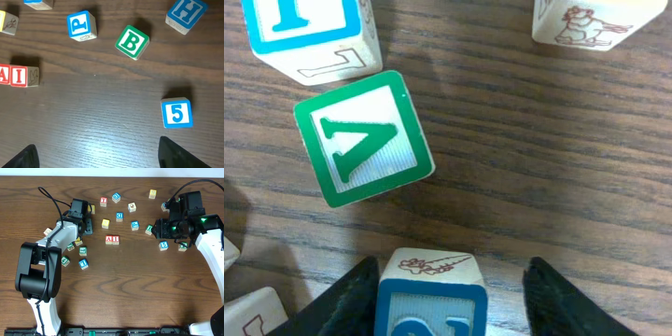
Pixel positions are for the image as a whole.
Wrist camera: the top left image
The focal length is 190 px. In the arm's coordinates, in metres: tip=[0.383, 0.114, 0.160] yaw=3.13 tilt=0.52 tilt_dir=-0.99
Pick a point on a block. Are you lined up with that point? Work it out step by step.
Block: at (3, 75)
Where the gripper would land: (130, 112)
Offset right in the picture ~ -0.184 m
Offset up in the picture ~ 0.051 m
Picture right, in the arm's axes = (cos(yaw), sin(yaw)) = (cos(3.13), sin(3.13)) = (-1.000, 0.012)
Picture up, in the arm's axes = (-sin(yaw), cos(yaw)) = (-0.012, -1.000)
Move = offset right * picture right + offset up * picture up = -0.184 * (-1.000, 0.012) + 0.051 * (-0.012, -1.000) = (0.183, -0.053) m
Target = tip + move = (0.383, 0.114) + (0.183, -0.053) = (0.566, 0.061) m
Distance to move = sqrt(0.183**2 + (-0.053)**2) = 0.191 m
Lined up (within 0.02 m)? 0.191 >= 0.02, so no
